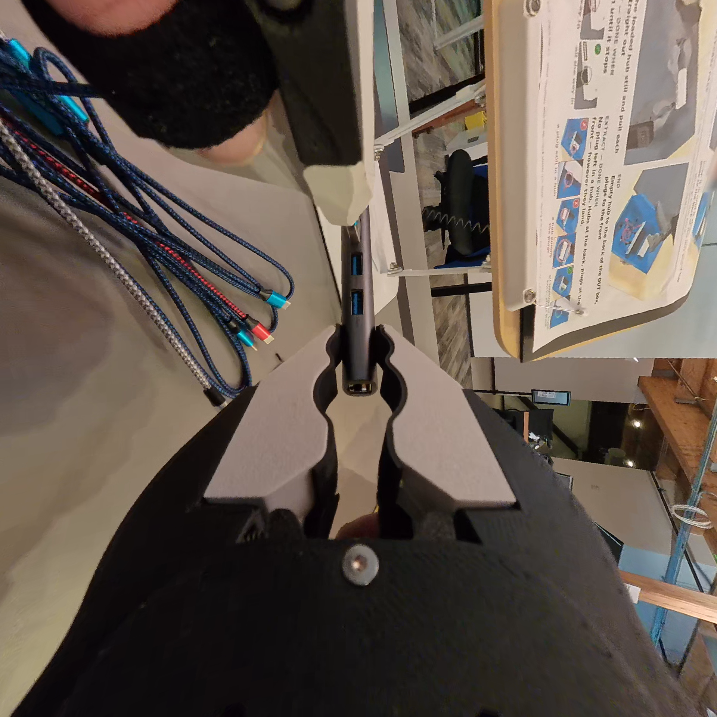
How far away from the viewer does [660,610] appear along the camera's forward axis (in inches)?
183.56

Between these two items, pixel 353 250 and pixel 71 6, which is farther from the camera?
pixel 353 250

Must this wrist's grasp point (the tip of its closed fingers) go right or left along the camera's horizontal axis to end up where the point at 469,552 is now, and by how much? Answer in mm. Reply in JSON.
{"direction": "right", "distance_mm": 18}

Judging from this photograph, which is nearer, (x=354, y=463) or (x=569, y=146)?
(x=569, y=146)

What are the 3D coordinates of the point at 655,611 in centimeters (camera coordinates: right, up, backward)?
(465.3, -395.7, -471.2)

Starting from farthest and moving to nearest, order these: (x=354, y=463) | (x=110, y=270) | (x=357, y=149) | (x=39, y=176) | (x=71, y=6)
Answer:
(x=354, y=463) > (x=110, y=270) > (x=39, y=176) > (x=357, y=149) > (x=71, y=6)

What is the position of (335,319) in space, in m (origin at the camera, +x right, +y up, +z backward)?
(-0.024, 0.042, -0.317)

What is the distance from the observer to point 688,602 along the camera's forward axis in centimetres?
300.7

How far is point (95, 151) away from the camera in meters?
0.135

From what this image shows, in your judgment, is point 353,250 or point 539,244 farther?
point 539,244

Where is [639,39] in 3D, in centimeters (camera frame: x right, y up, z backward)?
(21.8, 24.8, -23.3)

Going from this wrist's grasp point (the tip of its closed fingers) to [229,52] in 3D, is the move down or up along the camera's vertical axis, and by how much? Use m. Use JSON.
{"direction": "up", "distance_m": 0.033}

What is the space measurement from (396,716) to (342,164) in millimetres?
94

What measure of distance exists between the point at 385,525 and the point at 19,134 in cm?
20.5

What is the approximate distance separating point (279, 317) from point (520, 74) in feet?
0.794

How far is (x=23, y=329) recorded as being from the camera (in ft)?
0.397

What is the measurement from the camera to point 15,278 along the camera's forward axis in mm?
119

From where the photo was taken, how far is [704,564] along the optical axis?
406.3 centimetres

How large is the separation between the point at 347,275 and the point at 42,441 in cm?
14.6

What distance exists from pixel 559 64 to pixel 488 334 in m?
4.832

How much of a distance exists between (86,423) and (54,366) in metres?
0.028

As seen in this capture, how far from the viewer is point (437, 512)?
6.1cm

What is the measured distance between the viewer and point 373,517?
0.170 metres

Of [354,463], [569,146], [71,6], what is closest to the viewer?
[71,6]

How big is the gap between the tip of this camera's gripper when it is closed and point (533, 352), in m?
0.211

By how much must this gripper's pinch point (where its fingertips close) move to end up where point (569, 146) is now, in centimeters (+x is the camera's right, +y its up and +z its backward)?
(17.0, 15.6, -9.0)

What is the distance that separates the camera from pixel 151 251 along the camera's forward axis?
0.157 m
